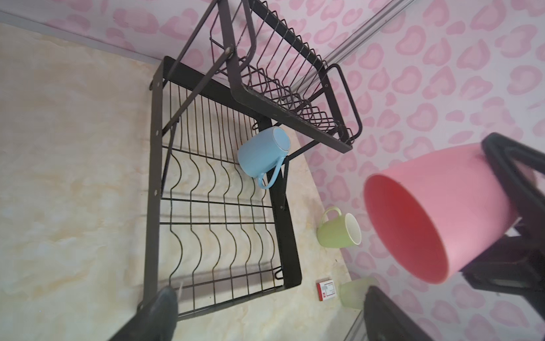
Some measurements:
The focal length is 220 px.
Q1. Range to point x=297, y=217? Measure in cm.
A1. 62.6 centimetres.

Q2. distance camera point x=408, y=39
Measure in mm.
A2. 632 millimetres.

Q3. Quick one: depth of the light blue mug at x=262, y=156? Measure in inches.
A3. 18.5 inches.

